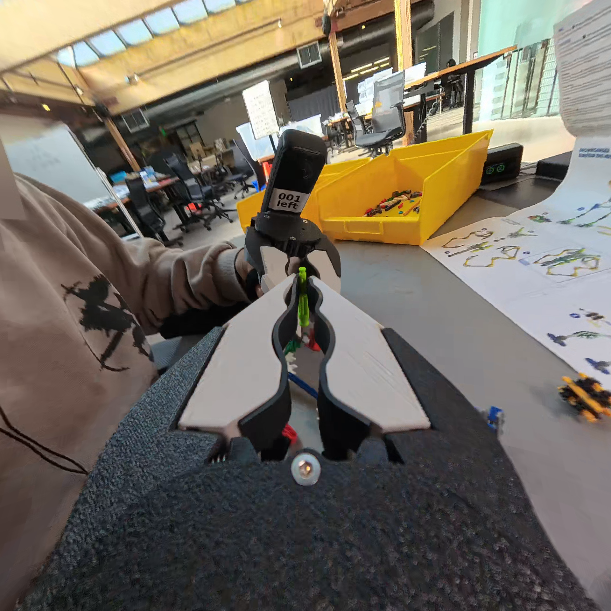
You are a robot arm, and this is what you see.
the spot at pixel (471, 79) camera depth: 99 inches
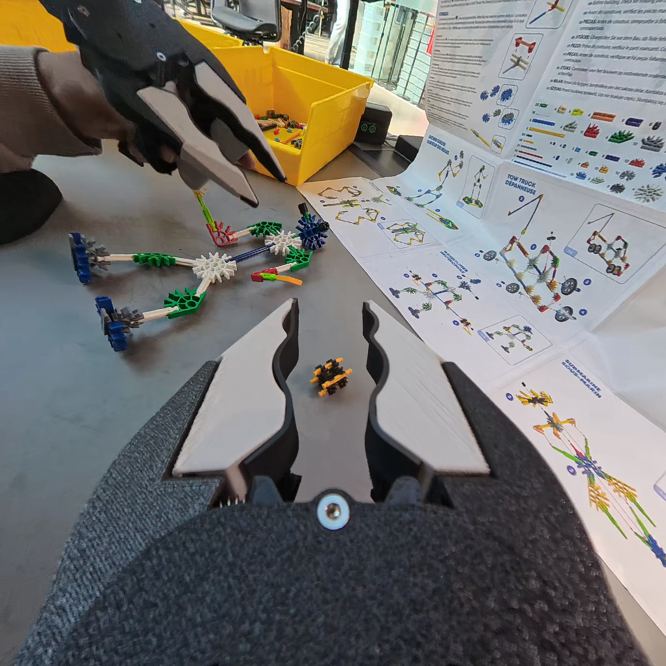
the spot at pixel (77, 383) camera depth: 7 inches
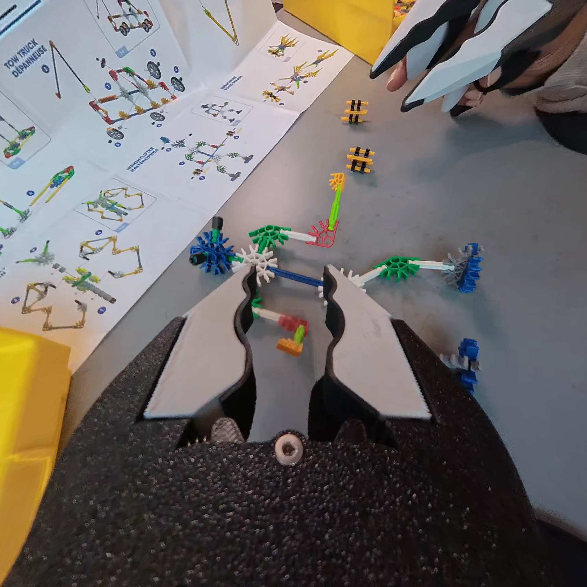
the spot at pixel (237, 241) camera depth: 9 inches
